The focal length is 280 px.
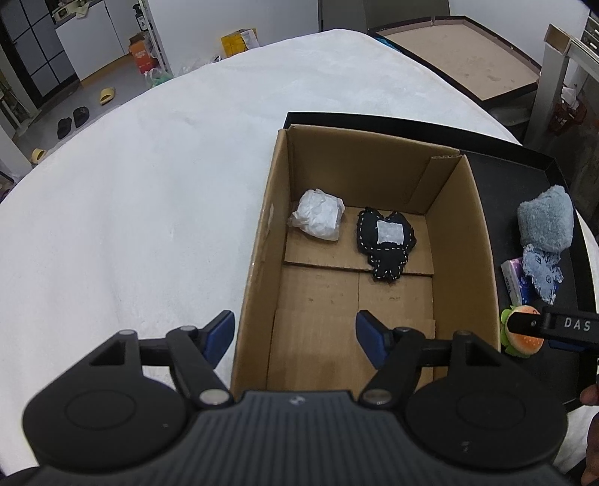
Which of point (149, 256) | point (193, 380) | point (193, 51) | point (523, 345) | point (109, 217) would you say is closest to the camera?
point (193, 380)

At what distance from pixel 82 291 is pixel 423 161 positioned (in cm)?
38.9

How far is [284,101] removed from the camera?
1.291 feet

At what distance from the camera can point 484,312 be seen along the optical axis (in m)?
0.147

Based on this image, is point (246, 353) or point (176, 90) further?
point (176, 90)

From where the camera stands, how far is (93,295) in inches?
10.23

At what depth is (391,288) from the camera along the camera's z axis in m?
0.237

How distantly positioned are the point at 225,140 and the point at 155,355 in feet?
1.102

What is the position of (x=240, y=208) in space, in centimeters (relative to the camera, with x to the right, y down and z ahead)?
(-5.9, -4.3, 30.0)

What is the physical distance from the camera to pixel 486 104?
36.6 centimetres

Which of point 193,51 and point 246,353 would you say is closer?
point 246,353

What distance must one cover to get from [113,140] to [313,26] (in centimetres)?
150.0

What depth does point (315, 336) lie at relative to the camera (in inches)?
8.59

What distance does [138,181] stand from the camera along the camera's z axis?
0.340m

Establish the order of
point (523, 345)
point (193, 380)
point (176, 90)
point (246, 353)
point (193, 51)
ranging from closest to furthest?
point (193, 380), point (246, 353), point (523, 345), point (176, 90), point (193, 51)

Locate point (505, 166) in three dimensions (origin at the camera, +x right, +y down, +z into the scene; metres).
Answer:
(0.295, -0.114, 0.296)

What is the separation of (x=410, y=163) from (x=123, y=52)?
2.687m

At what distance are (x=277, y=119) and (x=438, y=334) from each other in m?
0.342

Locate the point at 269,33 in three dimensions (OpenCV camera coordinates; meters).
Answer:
(-0.139, -1.183, 1.196)

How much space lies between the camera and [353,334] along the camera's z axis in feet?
0.714

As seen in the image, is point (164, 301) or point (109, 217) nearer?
point (164, 301)

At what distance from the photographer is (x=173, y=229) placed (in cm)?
29.4

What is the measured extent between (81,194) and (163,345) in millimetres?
411
